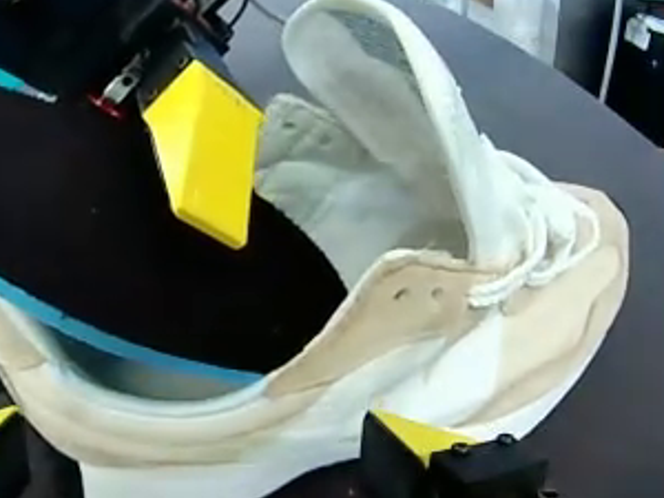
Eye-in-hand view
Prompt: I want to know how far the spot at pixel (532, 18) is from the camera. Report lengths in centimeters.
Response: 172.4 cm

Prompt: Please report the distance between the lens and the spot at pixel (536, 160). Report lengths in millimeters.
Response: 347 mm

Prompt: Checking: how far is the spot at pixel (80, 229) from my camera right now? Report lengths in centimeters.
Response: 8.2 cm

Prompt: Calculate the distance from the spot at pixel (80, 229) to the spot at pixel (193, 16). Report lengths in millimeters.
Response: 100 mm

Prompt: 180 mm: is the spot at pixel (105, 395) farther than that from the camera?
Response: nope

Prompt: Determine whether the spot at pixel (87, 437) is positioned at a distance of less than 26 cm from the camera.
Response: yep

